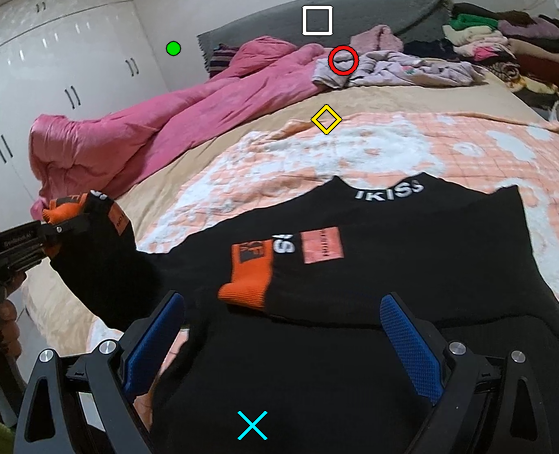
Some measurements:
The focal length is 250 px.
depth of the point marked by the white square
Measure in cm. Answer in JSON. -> {"estimate_cm": 141.6}
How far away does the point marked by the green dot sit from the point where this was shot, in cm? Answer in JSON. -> {"estimate_cm": 199.8}
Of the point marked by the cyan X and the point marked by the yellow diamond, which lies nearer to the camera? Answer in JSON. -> {"estimate": "point marked by the cyan X"}
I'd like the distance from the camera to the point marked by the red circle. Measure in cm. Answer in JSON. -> {"estimate_cm": 83.3}
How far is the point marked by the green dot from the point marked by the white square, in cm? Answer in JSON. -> {"estimate_cm": 158.3}
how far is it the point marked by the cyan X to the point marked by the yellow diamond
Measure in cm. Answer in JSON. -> {"estimate_cm": 66.5}
